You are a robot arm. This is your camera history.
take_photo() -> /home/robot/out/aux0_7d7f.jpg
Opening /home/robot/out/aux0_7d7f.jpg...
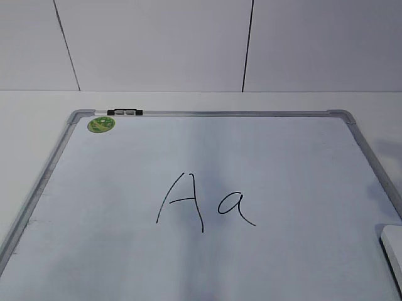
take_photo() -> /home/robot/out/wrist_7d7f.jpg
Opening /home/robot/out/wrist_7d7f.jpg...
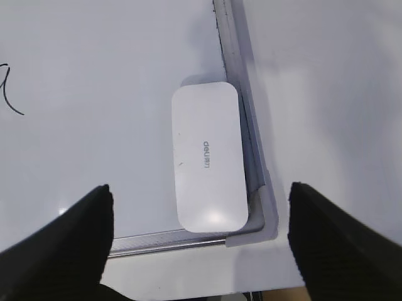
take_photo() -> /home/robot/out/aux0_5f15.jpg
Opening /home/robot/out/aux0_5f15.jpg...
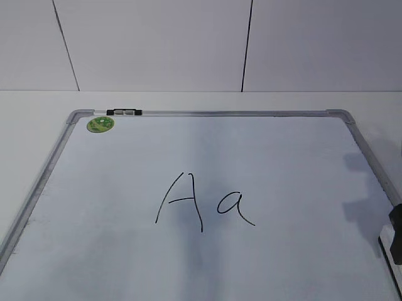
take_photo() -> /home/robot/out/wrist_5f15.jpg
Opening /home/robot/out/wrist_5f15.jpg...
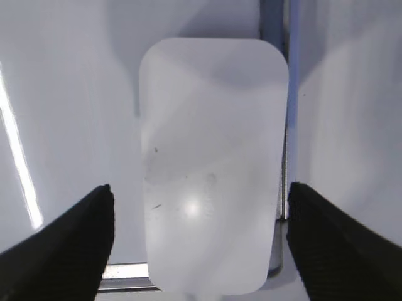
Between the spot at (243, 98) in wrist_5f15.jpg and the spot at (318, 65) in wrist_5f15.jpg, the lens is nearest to the spot at (243, 98) in wrist_5f15.jpg.
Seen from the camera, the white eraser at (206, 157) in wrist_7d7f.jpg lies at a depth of 269mm.
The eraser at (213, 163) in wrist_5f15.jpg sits 144mm from the camera.
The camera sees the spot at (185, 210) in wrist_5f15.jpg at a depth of 150mm.
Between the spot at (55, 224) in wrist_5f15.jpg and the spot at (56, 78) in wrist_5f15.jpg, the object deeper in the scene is the spot at (56, 78) in wrist_5f15.jpg.
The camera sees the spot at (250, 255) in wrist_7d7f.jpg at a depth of 286mm.
